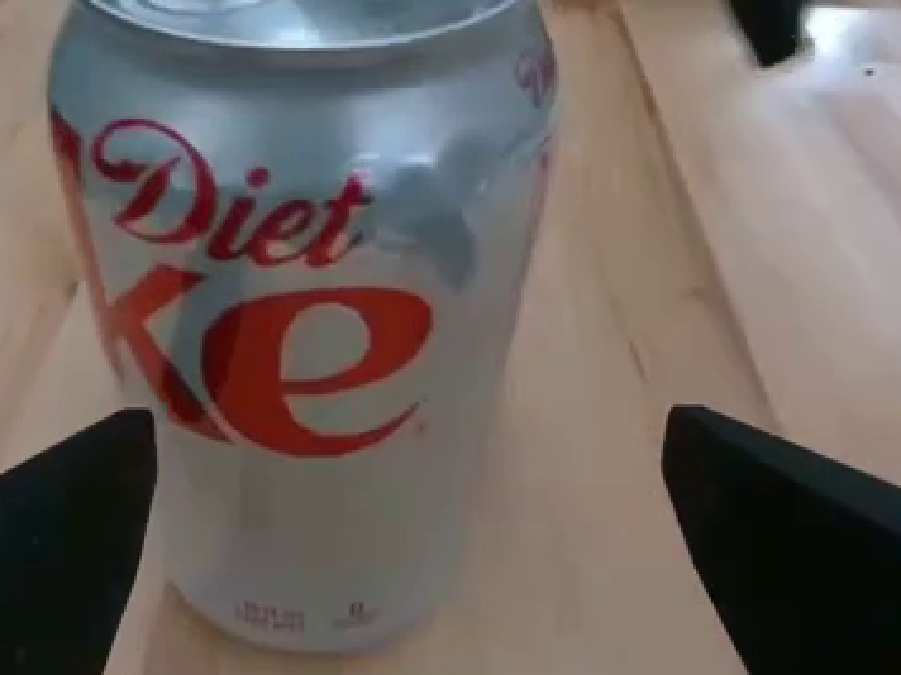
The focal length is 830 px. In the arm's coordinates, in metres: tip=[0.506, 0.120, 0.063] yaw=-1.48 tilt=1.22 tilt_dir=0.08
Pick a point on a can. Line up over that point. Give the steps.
Can: pixel (297, 238)
Spot straight below the gripper: (423, 434)
Error right in the picture ~ -0.016 m
Error up in the picture ~ 0.001 m
Picture right, in the arm's axes = (cos(yaw), sin(yaw)) = (cos(-1.48), sin(-1.48)) = (0.091, -0.996)
Picture up, in the arm's axes = (-sin(yaw), cos(yaw)) = (0.996, 0.091)
Move = error right * picture right + error up * picture up = -0.016 * (0.091, -0.996) + 0.001 * (0.996, 0.091) = (0.000, 0.016) m
Goal = tip + move = (0.506, 0.120) + (0.000, 0.016) = (0.506, 0.136) m
Length of the move = sqrt(0.000**2 + 0.016**2) = 0.016 m
Lined up before moving (within 0.02 m)? 0.016 < 0.02, so yes
